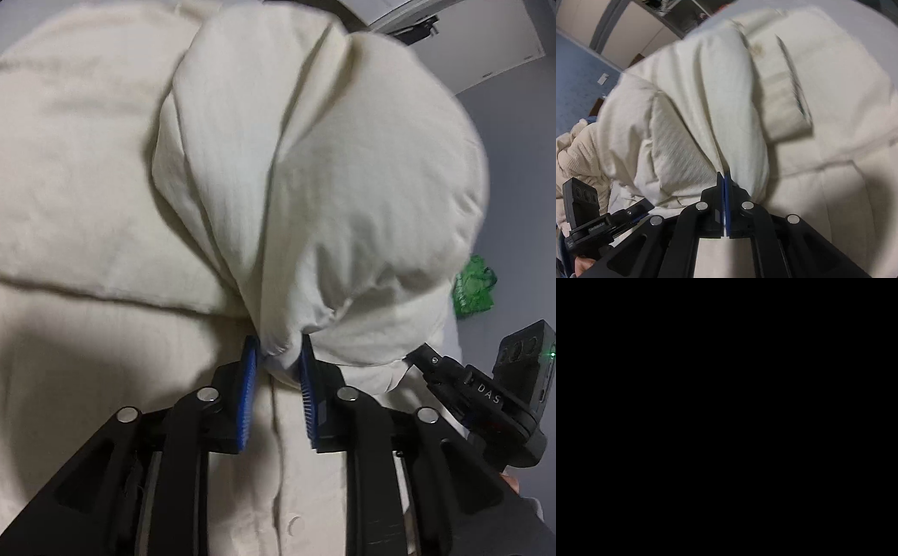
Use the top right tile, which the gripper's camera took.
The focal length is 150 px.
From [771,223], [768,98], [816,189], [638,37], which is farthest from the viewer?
[638,37]

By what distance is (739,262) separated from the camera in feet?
0.309

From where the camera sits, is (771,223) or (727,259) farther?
(727,259)

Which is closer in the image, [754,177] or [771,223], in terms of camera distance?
[771,223]

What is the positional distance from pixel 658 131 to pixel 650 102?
29 mm

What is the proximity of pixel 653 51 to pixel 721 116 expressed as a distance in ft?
5.542

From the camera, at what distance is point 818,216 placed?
0.260ft

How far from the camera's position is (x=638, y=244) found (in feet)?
0.148

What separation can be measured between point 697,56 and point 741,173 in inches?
4.79

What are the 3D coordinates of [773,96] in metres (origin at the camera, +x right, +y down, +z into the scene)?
(0.038, -0.034, 0.111)

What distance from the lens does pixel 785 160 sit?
0.119m

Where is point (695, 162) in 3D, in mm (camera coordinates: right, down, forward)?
(-26, 19, 119)

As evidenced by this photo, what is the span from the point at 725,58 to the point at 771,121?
74 millimetres

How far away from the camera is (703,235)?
6.4 centimetres

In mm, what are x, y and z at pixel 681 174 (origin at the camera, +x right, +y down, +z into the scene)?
(-38, 30, 118)

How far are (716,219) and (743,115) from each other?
7.3 cm

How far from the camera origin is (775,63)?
4.61 inches

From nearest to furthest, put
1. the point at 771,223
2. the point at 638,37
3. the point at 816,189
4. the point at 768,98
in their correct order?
the point at 771,223
the point at 816,189
the point at 768,98
the point at 638,37

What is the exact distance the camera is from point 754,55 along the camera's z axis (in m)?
0.136

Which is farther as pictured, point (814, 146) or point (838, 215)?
point (814, 146)

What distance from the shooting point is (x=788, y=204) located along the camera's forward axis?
0.099m

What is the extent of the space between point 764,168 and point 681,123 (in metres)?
0.078

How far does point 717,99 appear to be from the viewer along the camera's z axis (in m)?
0.120
